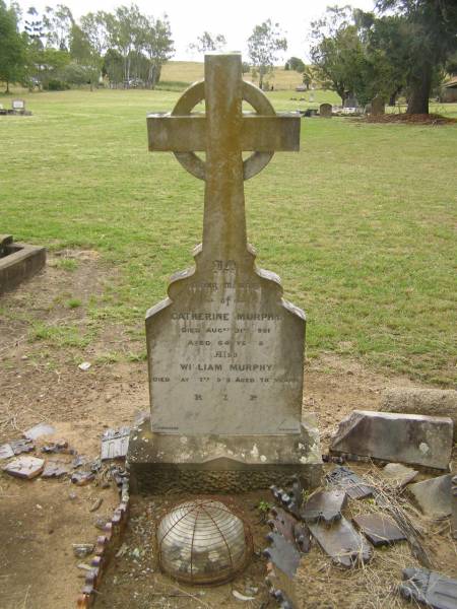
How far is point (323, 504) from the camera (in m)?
3.867
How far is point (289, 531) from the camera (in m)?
3.646
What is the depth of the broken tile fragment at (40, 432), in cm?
502.0
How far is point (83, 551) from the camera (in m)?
3.676
